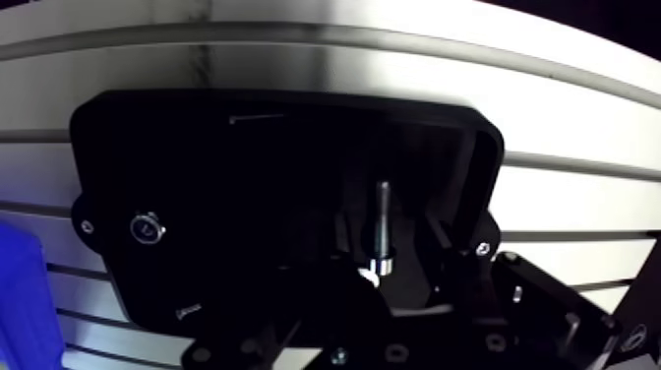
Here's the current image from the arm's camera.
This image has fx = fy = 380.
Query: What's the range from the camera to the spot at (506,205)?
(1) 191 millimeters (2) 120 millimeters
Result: (1) 191 millimeters
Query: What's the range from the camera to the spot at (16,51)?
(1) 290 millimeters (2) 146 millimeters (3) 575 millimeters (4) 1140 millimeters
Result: (2) 146 millimeters
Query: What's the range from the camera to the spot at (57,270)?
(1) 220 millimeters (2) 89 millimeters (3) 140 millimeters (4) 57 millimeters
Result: (1) 220 millimeters
